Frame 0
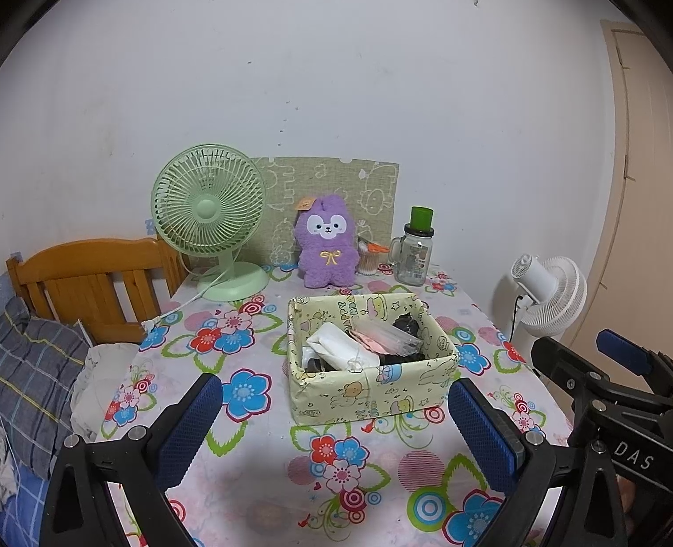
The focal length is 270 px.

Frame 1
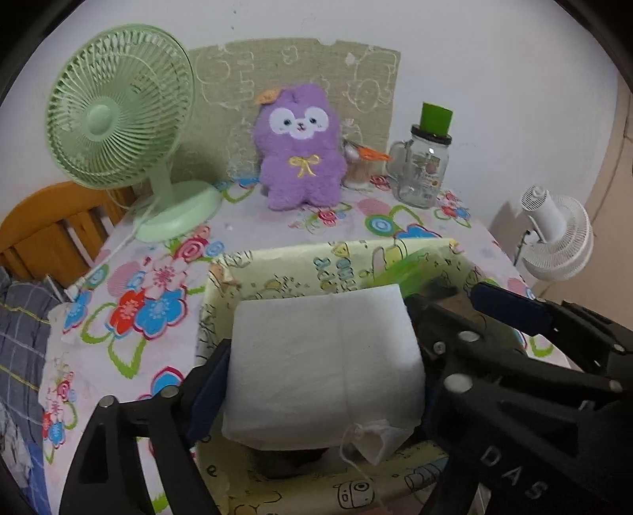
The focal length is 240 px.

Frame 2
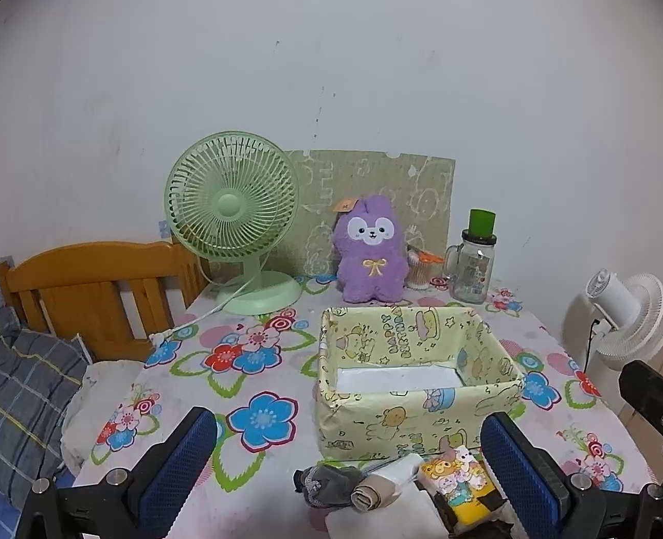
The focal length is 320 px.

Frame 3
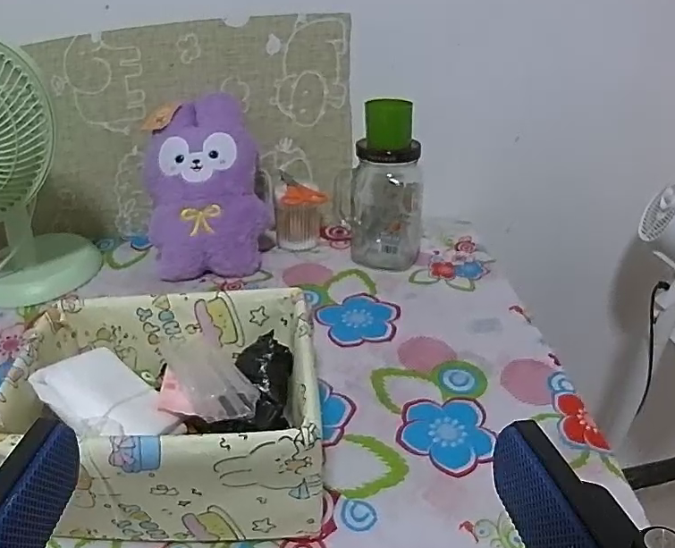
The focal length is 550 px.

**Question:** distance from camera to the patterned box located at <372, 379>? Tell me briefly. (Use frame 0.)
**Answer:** The range from the camera to the patterned box located at <372, 379> is 259mm.

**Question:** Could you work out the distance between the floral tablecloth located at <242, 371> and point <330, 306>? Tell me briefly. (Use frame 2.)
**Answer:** Taking depth into account, the floral tablecloth located at <242, 371> and point <330, 306> are 227mm apart.

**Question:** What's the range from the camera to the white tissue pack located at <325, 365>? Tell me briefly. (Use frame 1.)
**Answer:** The depth of the white tissue pack located at <325, 365> is 86mm.

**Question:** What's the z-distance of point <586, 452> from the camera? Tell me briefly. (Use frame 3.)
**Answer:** Point <586, 452> has a depth from the camera of 371mm.

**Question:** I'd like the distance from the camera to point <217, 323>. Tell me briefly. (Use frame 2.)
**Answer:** The depth of point <217, 323> is 533mm.

